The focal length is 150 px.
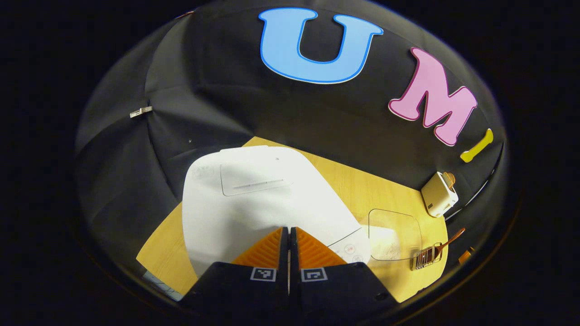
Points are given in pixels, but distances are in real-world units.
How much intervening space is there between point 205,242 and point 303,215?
131 mm

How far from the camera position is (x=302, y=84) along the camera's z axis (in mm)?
352

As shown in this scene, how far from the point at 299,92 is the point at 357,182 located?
42.7cm

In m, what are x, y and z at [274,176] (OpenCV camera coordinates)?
(-0.026, 0.018, 0.232)

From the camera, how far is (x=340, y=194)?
47.1cm

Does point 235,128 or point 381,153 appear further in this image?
point 235,128

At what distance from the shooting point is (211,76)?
369mm

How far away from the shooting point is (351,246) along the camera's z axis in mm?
146

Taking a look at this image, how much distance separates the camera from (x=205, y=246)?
0.397ft

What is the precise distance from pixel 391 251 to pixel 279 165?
16.69 inches

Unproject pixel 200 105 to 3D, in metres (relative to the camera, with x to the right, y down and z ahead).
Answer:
(-0.372, -0.290, 0.465)

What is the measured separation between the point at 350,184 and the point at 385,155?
0.187 m

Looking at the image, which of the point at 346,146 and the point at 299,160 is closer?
the point at 299,160

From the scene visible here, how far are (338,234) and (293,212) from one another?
0.069 m

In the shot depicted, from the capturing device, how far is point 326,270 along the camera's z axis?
64 millimetres

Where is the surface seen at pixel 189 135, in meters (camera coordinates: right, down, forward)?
(-0.456, -0.161, 0.523)

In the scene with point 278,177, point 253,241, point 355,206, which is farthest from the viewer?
point 355,206

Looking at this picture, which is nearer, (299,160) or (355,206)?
(299,160)

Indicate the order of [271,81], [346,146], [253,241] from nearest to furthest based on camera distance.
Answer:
[253,241], [271,81], [346,146]

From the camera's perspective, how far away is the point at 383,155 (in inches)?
18.31

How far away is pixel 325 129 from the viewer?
0.470 m

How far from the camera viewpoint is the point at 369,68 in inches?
9.66

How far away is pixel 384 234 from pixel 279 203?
0.369 meters
